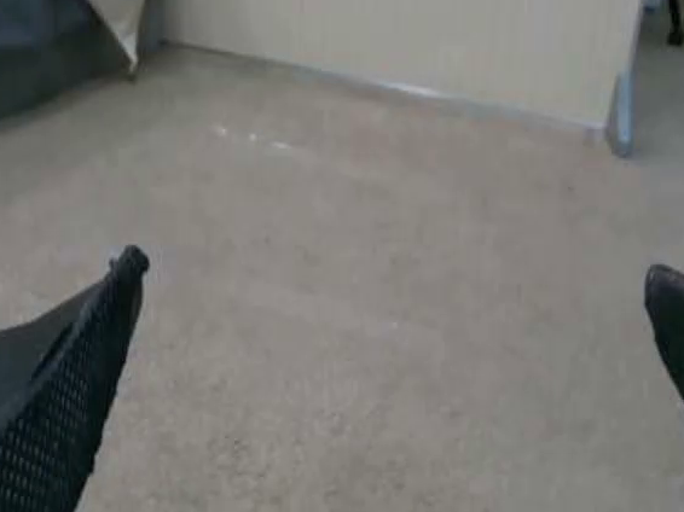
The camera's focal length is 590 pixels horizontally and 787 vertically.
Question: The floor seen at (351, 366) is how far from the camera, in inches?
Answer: Roughly 26.0 in.

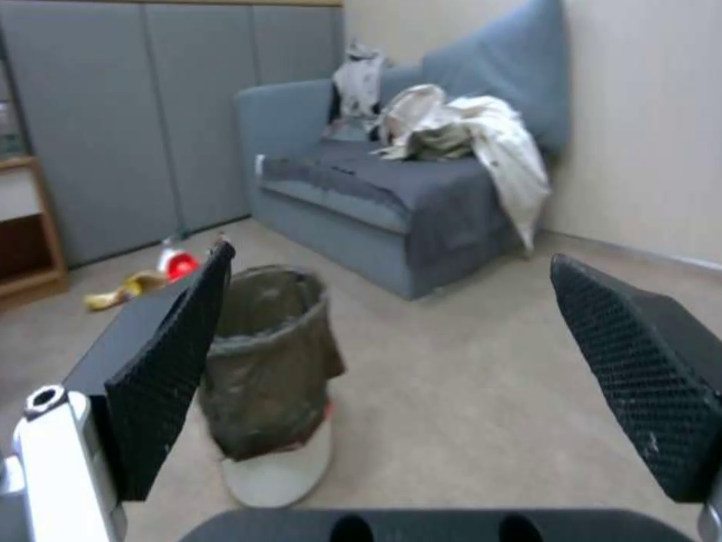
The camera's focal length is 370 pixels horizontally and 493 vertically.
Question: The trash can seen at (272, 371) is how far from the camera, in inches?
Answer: Roughly 21.0 in.

